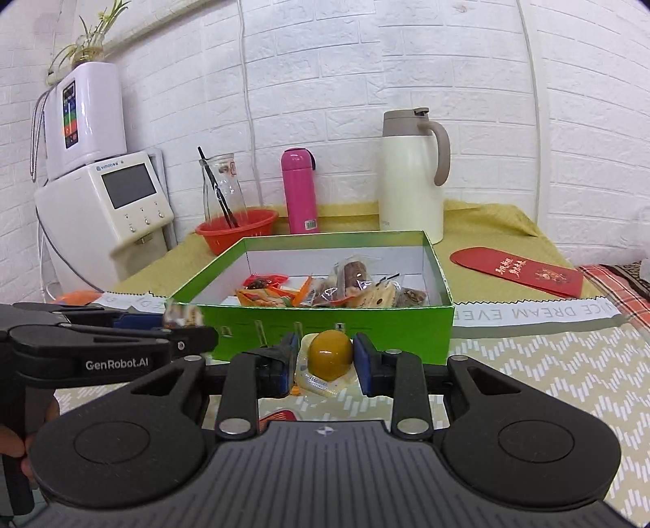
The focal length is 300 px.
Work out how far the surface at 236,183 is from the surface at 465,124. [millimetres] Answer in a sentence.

The real-world distance between the surface at 236,183 and the surface at 465,124 is approximately 499 mm.

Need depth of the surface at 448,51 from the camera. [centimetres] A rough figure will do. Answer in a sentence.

From the lens, the surface at 448,51 is about 49 cm away.

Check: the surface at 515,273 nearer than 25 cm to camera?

no

